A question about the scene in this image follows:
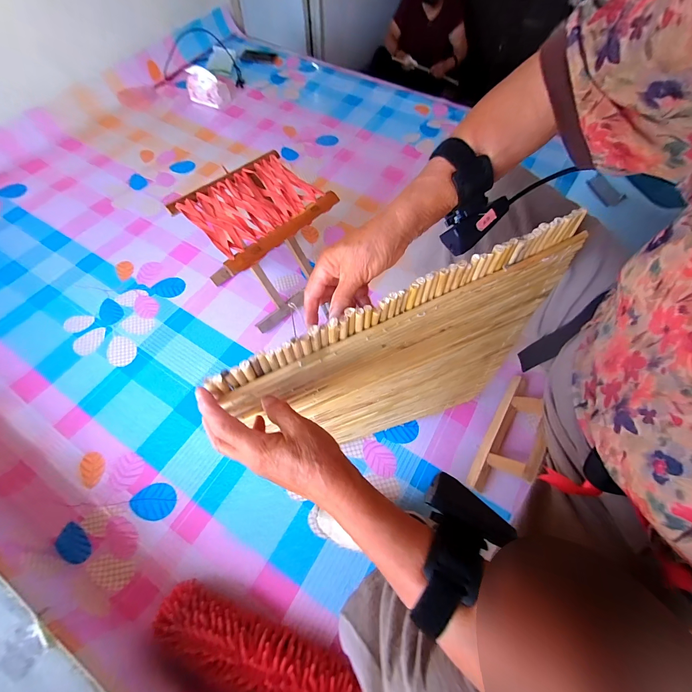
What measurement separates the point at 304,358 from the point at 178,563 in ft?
1.797

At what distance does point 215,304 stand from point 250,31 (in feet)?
6.993

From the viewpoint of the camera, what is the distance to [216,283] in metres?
0.846

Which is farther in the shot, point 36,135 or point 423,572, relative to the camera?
point 36,135

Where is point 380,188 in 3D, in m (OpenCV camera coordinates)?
(0.118, -0.534, 1.044)

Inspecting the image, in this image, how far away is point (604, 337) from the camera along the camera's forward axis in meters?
0.297

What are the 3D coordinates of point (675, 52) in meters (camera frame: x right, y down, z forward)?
(0.202, -0.180, 0.189)

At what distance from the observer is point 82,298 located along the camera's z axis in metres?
0.817

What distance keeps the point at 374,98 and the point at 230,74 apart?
60.7 cm

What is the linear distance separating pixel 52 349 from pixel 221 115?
994 mm

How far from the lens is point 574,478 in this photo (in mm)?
328

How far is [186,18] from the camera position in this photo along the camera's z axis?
127.3 centimetres

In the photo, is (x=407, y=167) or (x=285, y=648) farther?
(x=407, y=167)

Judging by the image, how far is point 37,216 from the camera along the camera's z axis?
93.4cm

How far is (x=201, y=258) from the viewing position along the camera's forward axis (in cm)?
88.8

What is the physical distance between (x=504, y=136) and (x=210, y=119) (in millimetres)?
1277

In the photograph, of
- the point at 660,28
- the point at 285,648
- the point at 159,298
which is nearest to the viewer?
the point at 660,28

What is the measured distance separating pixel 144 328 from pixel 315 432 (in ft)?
2.386

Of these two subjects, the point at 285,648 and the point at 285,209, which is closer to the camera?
the point at 285,648

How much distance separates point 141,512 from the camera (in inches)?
23.80

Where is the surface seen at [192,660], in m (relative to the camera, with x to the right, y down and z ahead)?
(-0.228, 0.466, 0.457)

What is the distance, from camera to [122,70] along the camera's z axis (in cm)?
117.9

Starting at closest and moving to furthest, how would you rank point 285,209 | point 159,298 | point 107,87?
1. point 285,209
2. point 159,298
3. point 107,87
